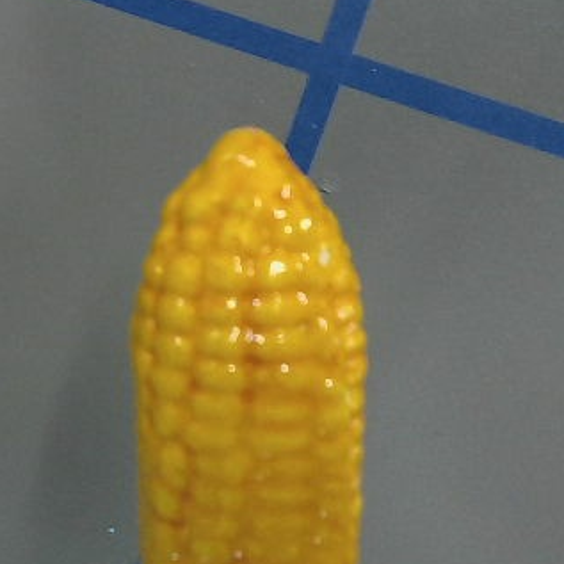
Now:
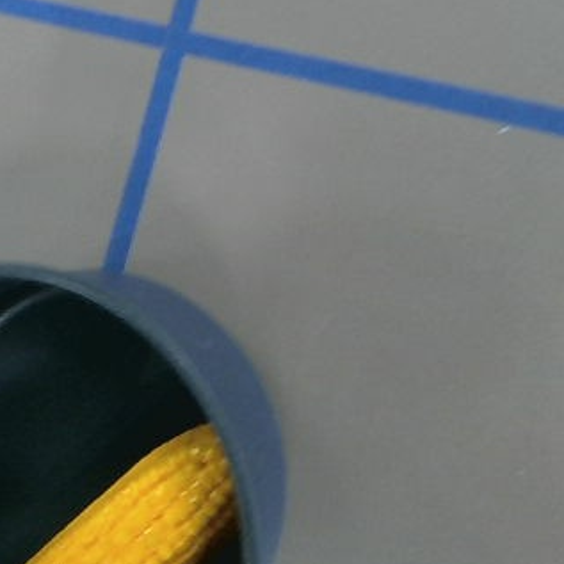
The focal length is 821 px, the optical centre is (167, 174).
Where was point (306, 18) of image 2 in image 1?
out of view
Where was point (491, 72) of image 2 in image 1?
out of view
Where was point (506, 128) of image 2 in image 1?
out of view
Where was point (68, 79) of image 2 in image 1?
out of view
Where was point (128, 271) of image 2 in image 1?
out of view
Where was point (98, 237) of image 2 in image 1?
out of view
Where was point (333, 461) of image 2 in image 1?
out of view
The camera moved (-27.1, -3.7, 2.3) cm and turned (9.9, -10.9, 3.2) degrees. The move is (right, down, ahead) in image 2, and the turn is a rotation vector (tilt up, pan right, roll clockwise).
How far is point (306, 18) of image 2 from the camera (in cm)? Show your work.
In image 1: out of view, so can't triangulate
Depth by eye ≈ 33.5 cm
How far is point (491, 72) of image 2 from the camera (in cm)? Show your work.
In image 1: out of view, so can't triangulate
Depth by eye ≈ 31.2 cm
